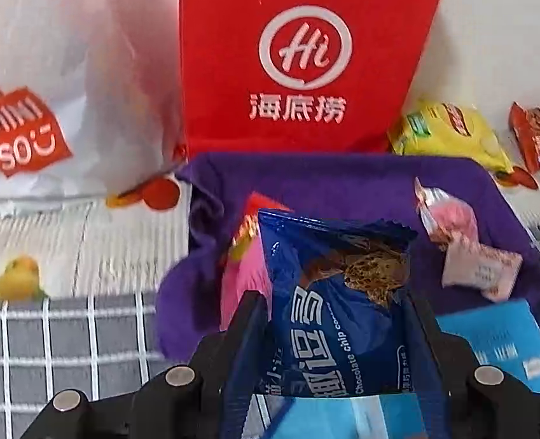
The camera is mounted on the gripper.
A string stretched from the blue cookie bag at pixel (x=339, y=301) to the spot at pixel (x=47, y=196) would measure 360 millimeters.
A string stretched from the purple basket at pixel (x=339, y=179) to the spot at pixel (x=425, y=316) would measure 337 millimeters.
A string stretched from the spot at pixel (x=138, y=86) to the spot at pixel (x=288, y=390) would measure 326 millimeters.
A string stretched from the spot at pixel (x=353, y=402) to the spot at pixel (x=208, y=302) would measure 134 millimeters.
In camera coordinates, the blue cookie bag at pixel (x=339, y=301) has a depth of 108 millimeters.
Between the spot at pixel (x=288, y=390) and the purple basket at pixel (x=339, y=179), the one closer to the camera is the spot at pixel (x=288, y=390).
